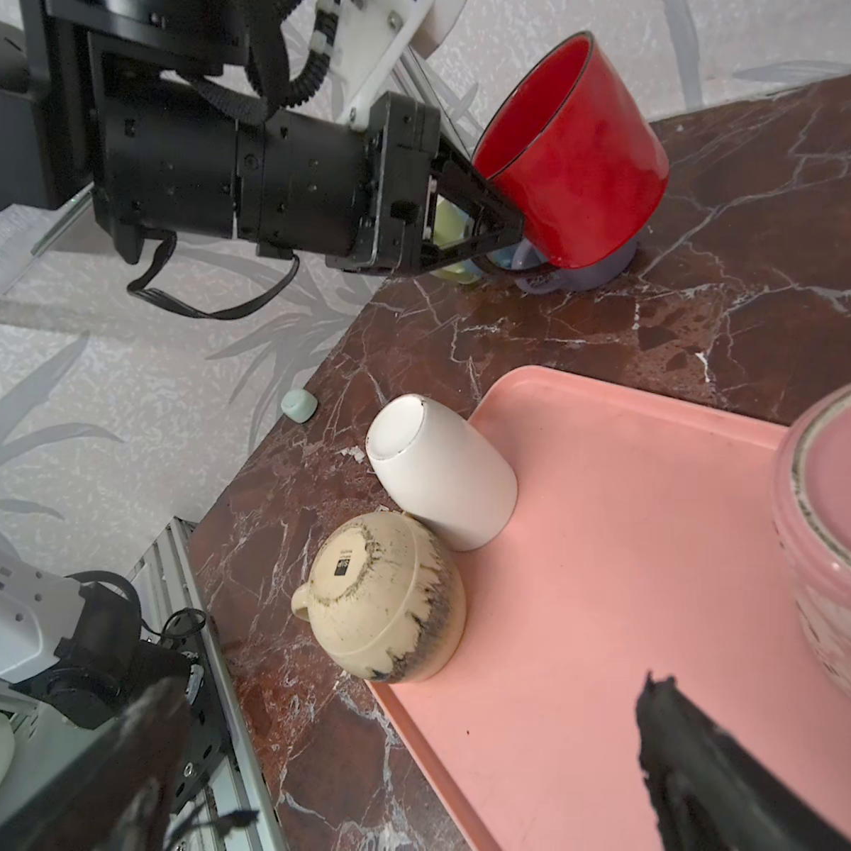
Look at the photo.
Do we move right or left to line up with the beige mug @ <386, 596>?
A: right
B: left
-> B: left
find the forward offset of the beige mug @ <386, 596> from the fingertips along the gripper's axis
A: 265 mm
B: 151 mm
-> B: 151 mm
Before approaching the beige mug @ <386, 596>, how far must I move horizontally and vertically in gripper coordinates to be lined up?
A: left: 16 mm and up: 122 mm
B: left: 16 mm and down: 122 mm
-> B: left: 16 mm and down: 122 mm
